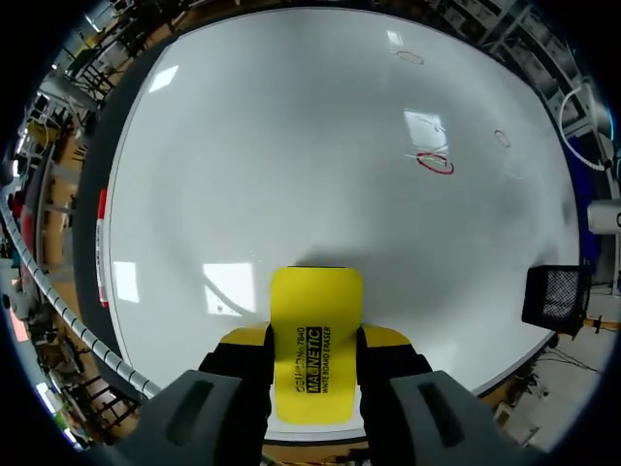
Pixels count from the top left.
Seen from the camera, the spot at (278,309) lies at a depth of 95 mm.
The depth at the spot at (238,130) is 151 mm.
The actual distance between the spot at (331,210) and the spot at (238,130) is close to 107 mm.
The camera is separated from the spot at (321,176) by 149 mm.
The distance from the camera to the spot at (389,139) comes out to 152 mm.
